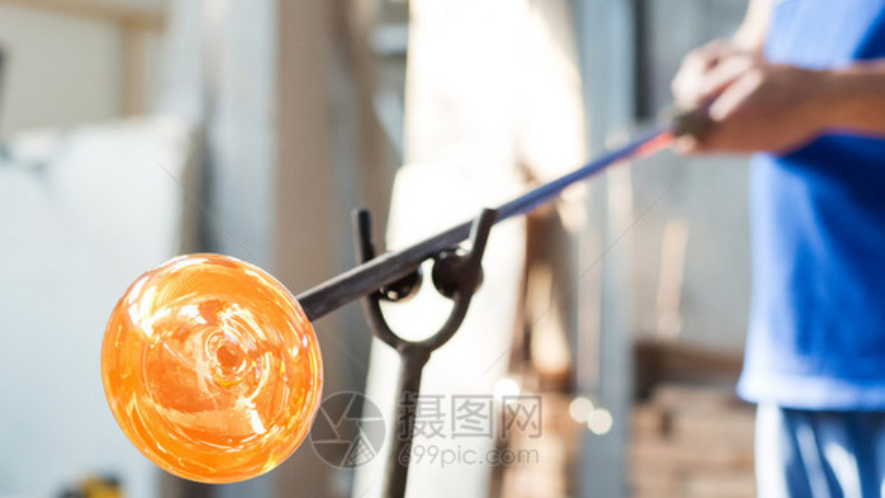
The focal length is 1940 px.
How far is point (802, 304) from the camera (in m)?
1.982
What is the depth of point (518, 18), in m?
4.011
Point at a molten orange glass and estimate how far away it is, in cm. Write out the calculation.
Pixel: (212, 369)
Endpoints: (155, 270), (270, 468)
Apparent size = sqrt((270 - 155)**2 + (468 - 270)**2) = 229 px
True size ~ 17.3 cm
Distance from the camera = focal length * true size / apparent size = 1940 * 17.3 / 229 = 146.6 cm
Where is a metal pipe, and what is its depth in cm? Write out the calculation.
Pixel: (459, 232)
Endpoints: (303, 310), (694, 121)
Apparent size = sqrt((694 - 303)**2 + (310 - 121)**2) = 434 px
True size ~ 35.4 cm
Distance from the camera = focal length * true size / apparent size = 1940 * 35.4 / 434 = 158.2 cm
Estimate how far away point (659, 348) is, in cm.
401.1
